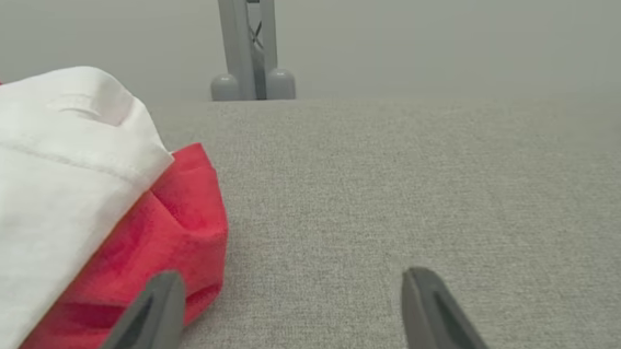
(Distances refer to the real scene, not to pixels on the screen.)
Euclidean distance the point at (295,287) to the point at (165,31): 56.2 centimeters
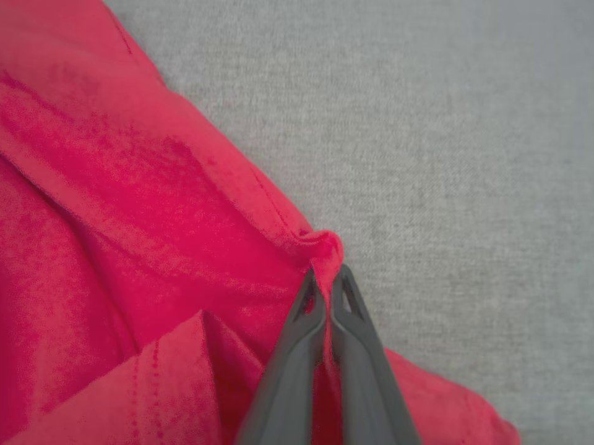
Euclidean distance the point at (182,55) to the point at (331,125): 7.3 centimeters
